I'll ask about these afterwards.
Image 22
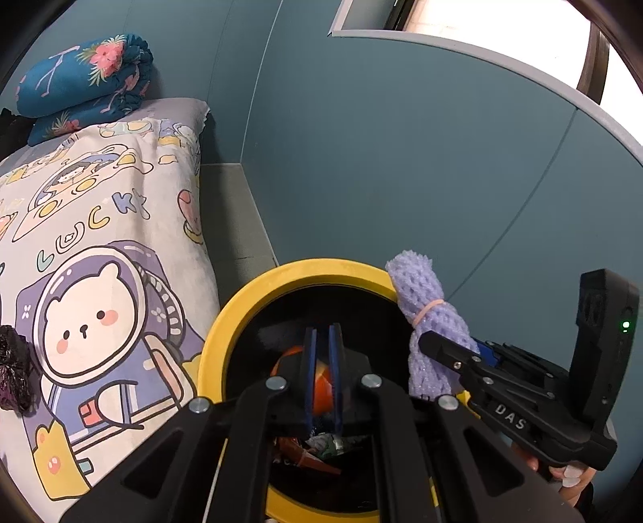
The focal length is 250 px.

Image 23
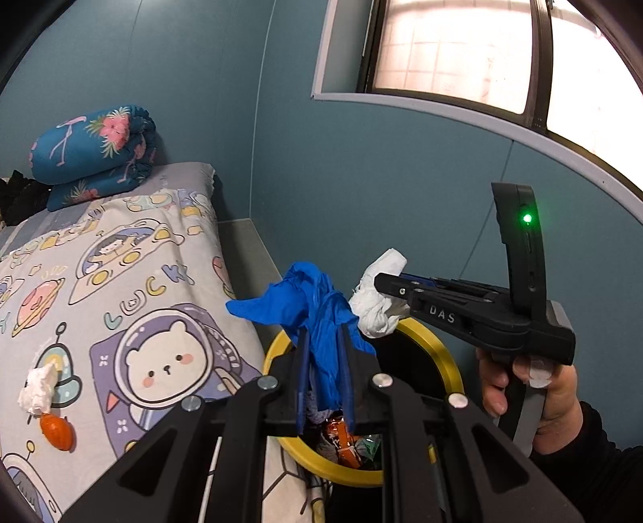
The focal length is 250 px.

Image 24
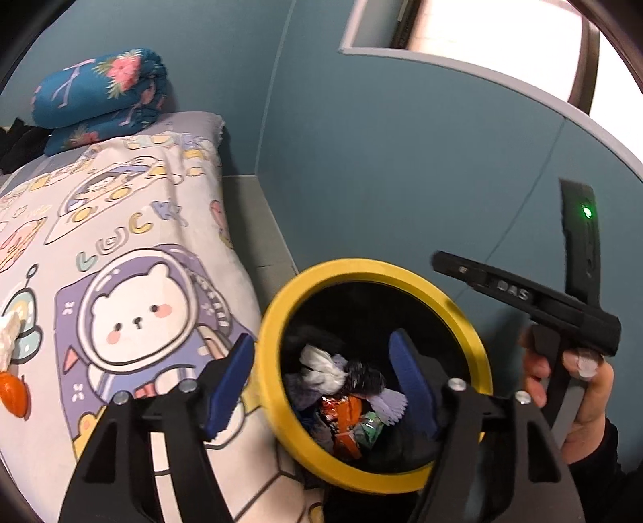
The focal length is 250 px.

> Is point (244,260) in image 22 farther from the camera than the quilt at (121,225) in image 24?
yes
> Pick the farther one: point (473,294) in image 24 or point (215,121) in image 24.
point (215,121) in image 24
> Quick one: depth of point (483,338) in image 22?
292 mm
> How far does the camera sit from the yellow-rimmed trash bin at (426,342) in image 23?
349 mm
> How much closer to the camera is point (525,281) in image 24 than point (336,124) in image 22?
417 mm
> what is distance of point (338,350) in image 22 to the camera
98 mm
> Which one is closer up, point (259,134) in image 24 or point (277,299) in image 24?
point (277,299) in image 24
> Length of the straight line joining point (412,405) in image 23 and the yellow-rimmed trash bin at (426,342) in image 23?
323 mm
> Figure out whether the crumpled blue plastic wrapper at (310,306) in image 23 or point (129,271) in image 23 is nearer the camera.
the crumpled blue plastic wrapper at (310,306) in image 23
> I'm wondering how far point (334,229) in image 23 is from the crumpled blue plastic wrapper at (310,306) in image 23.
613 mm
